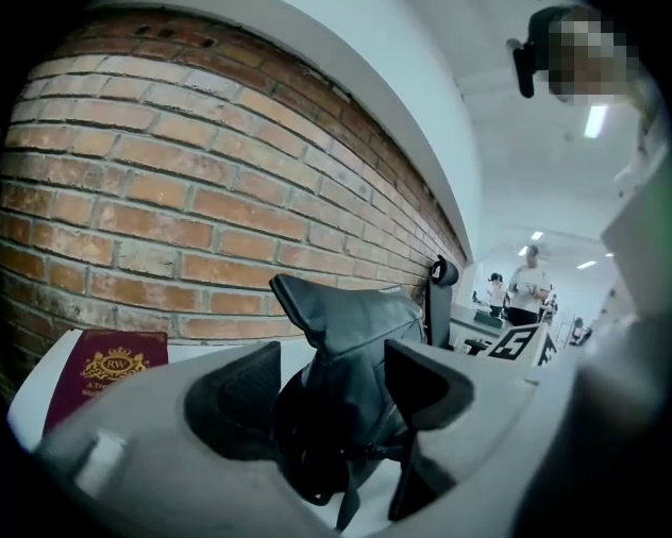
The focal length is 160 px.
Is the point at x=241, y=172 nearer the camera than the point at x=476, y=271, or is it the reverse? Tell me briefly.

Going with the point at x=241, y=172.

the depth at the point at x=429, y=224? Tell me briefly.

Somewhere near 81.9 cm.

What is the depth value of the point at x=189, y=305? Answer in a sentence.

It's roughly 23.2 cm from the lens.

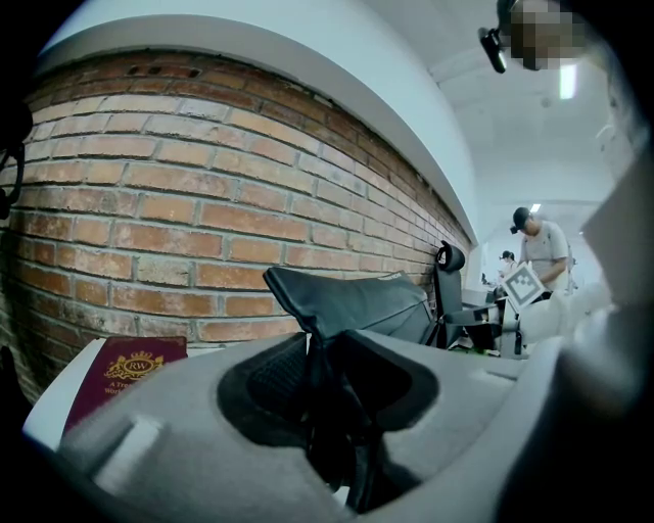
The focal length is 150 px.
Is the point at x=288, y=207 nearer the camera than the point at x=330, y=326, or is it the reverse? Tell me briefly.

Going with the point at x=330, y=326.

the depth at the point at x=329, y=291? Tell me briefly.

Somewhere near 12.2 cm.

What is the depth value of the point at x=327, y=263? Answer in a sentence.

It's roughly 40.8 cm from the lens.

